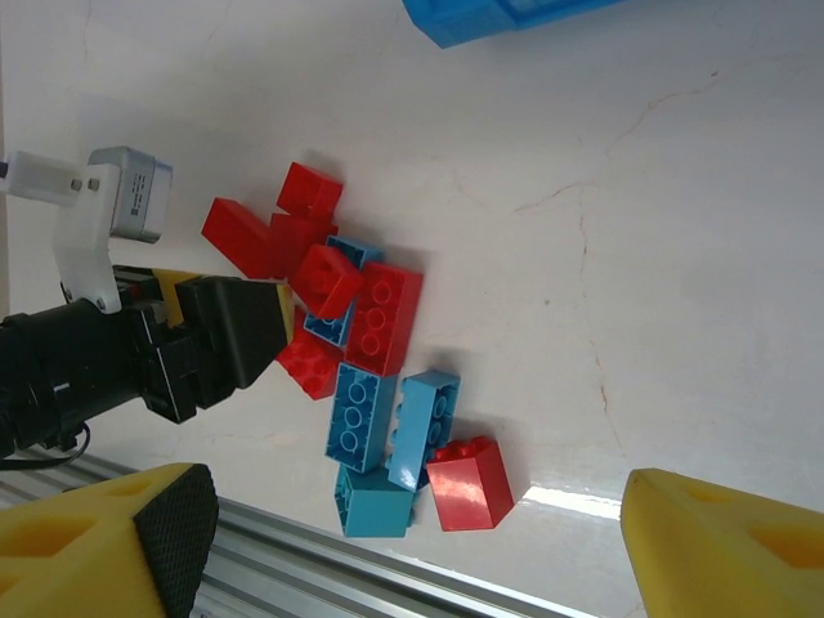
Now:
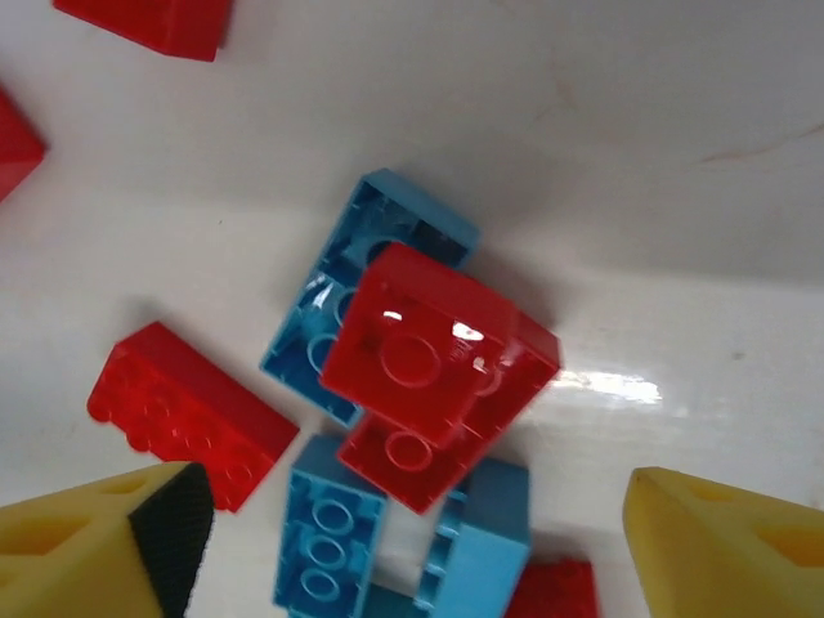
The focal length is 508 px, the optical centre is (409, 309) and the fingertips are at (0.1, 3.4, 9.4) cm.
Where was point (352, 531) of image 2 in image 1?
[365, 401]
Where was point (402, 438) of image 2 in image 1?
[367, 338]
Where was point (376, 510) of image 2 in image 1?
[375, 384]
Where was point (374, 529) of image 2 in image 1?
[374, 398]
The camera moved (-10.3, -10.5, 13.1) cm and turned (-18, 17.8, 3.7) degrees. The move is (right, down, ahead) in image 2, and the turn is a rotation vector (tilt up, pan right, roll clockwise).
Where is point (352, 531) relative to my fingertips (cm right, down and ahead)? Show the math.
In image 1: (365, 401)
Lens distortion: small
With the camera's turn undone = (365, 401) rotated by (18, -17.8, -3.7) degrees = (197, 248)
Shift in y = 248 - 531 = -283 px
Pixels from centre = 248 - 309 = -61 px
Depth = (focal length × move down - pixels from centre × move ahead) / shift = (508 × (-10.5) - (-61) × 13.1) / (-283) = (-5334 - (-799.1)) / (-283) = -4534.9 / (-283) = 16.0 cm
Right of the camera = (x - centre x) × depth / focal length = (352 - 409) × 16.0 / 508 = -1.8 cm
Down from the camera = (y - centre y) × depth / focal length = (531 - 309) × 16.0 / 508 = 7.0 cm
From the fingertips = (right, down, depth) - fingertips = (-1.8, 7.0, 16.0) - (0.1, 3.4, 9.4) = (-1.9, 3.6, 6.6) cm
If I closed now, would that point be between the fingertips? no
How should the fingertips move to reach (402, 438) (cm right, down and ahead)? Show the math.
In image 1: (367, 338)
Lens distortion: small
With the camera's turn undone = (367, 338) rotated by (18, -17.8, -3.7) degrees = (189, 179)
Shift in y = 179 - 438 = -259 px
Pixels from centre = 179 - 309 = -130 px
Depth = (focal length × move down - pixels from centre × move ahead) / shift = (508 × (-10.5) - (-130) × 13.1) / (-259) = (-5334 - (-1703)) / (-259) = -3631 / (-259) = 14.0 cm
Right of the camera = (x - centre x) × depth / focal length = (402 - 409) × 14.0 / 508 = -0.2 cm
Down from the camera = (y - centre y) × depth / focal length = (438 - 309) × 14.0 / 508 = 3.6 cm
From the fingertips = (right, down, depth) - fingertips = (-0.2, 3.6, 14.0) - (0.1, 3.4, 9.4) = (-0.3, 0.2, 4.6) cm
If I closed now, would that point be between the fingertips? no
